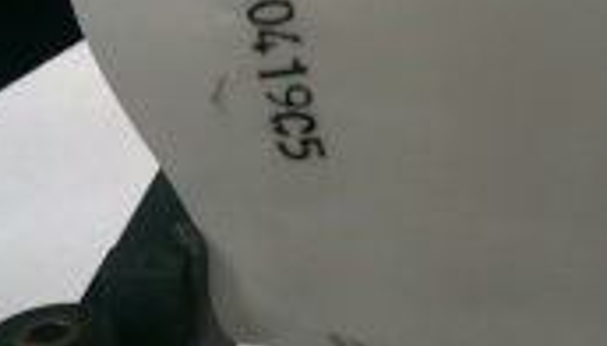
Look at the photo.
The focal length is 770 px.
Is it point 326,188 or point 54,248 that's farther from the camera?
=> point 54,248
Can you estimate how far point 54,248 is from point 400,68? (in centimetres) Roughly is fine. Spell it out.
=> twenty-five centimetres
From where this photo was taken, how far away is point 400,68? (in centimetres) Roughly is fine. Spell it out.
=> six centimetres
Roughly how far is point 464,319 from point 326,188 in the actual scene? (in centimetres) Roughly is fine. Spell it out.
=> two centimetres
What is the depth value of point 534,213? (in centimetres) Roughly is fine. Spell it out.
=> six centimetres
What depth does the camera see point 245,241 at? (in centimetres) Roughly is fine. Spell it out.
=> eight centimetres
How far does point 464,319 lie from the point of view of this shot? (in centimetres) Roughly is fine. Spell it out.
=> seven centimetres
